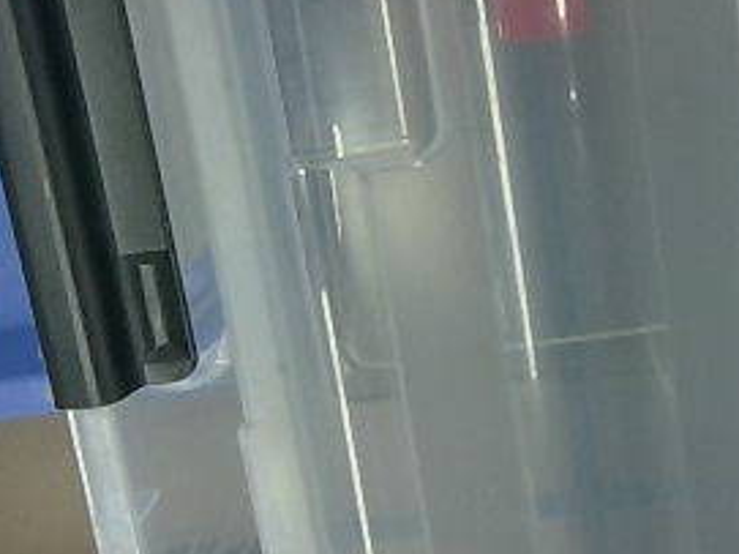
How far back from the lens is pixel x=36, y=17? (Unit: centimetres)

26.7 cm, roughly.

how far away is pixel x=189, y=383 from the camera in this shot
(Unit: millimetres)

299 mm or so.

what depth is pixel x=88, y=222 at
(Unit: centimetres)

Estimated at 28.2 cm.

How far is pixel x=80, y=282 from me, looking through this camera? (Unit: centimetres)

28.4 cm from the camera.

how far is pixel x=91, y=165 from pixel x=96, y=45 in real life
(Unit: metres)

That's roughly 0.026 m.

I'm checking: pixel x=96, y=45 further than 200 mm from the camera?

Yes

